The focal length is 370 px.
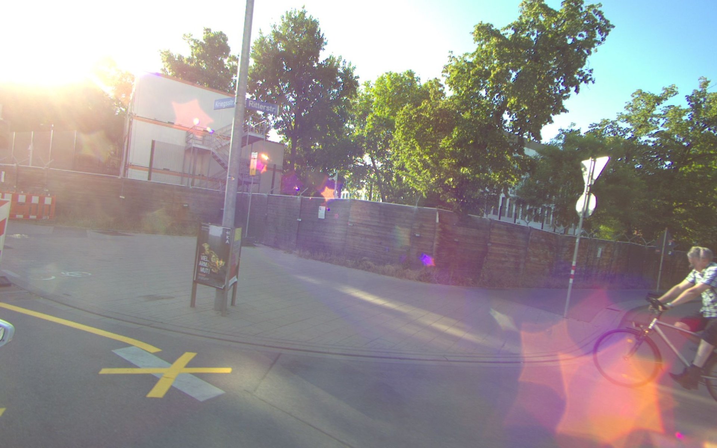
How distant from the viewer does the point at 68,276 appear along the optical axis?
22.2 feet

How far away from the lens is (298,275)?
9578 millimetres

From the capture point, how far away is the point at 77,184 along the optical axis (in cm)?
1498

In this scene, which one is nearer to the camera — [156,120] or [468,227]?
[468,227]

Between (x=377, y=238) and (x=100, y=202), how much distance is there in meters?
11.9

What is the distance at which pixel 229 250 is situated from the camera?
17.4 ft

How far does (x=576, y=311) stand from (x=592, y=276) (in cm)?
880

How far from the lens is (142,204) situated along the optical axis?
52.7 ft

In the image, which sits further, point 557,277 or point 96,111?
point 96,111

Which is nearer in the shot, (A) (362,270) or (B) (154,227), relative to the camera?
(A) (362,270)

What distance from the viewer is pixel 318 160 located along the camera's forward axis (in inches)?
1614

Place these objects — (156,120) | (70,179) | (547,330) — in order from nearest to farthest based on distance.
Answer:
1. (547,330)
2. (70,179)
3. (156,120)

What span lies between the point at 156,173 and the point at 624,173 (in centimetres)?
2523

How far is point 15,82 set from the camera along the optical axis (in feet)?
105

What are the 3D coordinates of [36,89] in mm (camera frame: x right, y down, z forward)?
(-28989, -12447, 33052)

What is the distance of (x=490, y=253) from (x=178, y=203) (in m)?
13.6

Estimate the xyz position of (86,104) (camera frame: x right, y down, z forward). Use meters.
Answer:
(-23.75, -10.82, 31.93)

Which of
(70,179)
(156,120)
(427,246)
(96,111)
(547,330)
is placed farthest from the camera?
(96,111)

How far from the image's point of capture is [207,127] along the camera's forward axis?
24.1 meters

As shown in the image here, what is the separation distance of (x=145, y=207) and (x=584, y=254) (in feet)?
64.1

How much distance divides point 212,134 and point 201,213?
6.82 meters

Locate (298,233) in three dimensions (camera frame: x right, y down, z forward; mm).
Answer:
(-2343, -37, 14030)

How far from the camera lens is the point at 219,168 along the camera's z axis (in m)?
24.7
